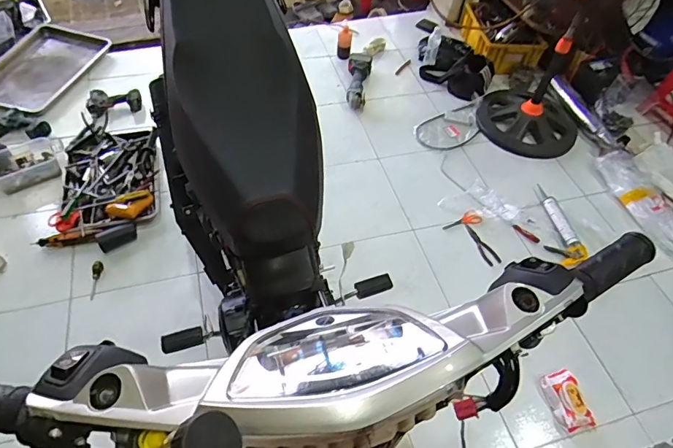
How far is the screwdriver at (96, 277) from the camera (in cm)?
149.6
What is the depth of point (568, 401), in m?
1.301
